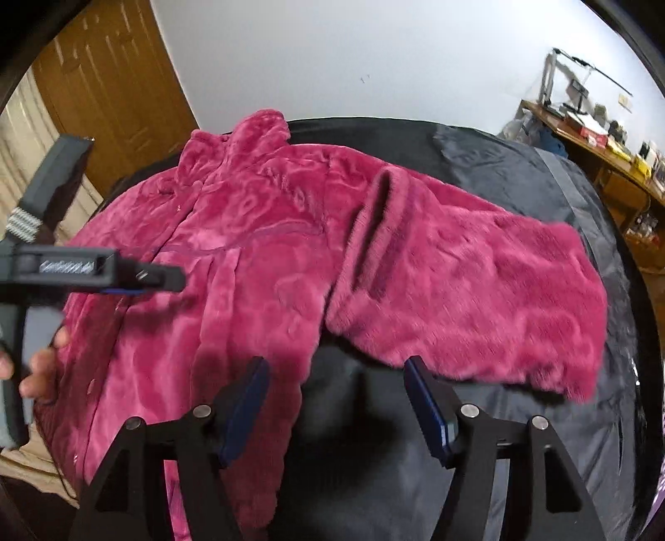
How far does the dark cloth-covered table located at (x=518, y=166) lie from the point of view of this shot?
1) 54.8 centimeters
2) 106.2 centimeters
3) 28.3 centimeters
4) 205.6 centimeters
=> 3) 28.3 centimeters
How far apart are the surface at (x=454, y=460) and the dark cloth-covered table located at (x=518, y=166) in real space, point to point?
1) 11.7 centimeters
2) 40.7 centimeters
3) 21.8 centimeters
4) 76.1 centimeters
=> 2) 40.7 centimeters
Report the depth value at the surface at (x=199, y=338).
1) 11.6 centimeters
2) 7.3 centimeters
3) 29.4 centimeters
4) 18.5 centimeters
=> 4) 18.5 centimeters
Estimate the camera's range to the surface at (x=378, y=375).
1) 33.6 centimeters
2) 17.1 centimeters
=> 2) 17.1 centimeters
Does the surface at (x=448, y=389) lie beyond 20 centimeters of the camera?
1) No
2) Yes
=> 1) No
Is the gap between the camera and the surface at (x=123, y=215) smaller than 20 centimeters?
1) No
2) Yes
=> 1) No
